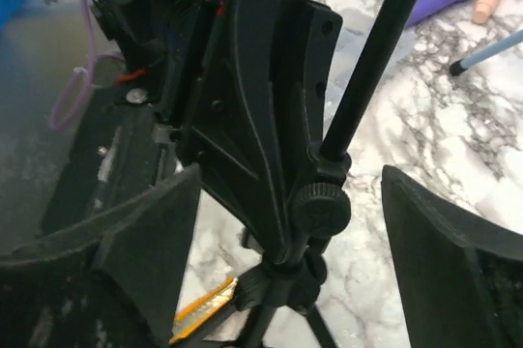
The small black knob near 322,209 less wide than 9.5 millimeters? Answer yes or no. no
The small black knob near 322,209 is how far from the camera in millimetres? Just the number. 135
From where this photo was taken, how far away is the tripod leg near 316,321 in millimetres? Just the number. 193
Measure the tripod leg near 316,321 to the small black knob near 322,209, straight line. (Unit: millimetres) Just the number. 91
